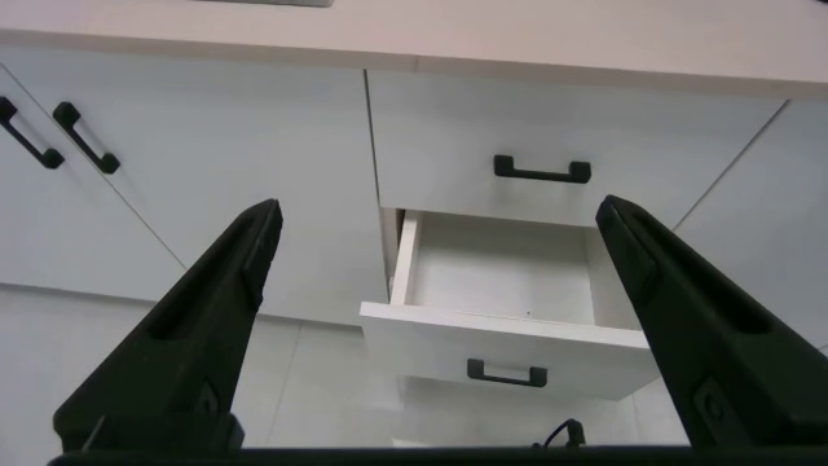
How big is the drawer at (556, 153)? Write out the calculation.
Real size ≈ 34.4 cm
Edges: (376, 141), (725, 166)
Apparent size = √((725 - 376)² + (166 - 141)²) = 350 px
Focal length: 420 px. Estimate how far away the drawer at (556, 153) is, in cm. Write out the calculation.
Distance from the camera = focal length × real size / apparent size = 420 × 34.4 / 350 = 41.3 cm
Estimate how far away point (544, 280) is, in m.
0.748
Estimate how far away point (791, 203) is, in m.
0.446
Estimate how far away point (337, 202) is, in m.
0.496
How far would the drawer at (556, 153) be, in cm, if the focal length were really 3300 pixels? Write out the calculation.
Distance from the camera = focal length × real size / apparent size = 3300 × 34.4 / 350 = 324.3 cm
